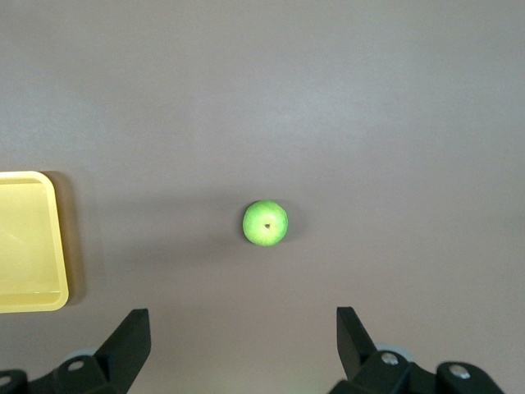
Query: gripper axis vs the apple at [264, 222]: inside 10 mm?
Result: Nope
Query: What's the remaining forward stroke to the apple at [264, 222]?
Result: About 372 mm
